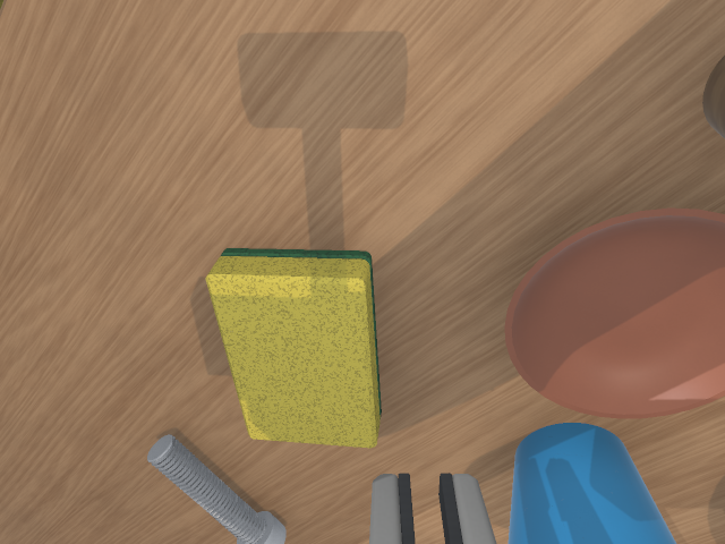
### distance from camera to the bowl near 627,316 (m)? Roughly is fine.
0.24 m

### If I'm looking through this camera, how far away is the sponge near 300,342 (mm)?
248 mm

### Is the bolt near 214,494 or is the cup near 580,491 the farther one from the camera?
the bolt

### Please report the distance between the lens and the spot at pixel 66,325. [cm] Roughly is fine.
30 cm

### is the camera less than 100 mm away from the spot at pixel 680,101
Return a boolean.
false

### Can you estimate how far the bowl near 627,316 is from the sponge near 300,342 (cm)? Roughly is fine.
15 cm

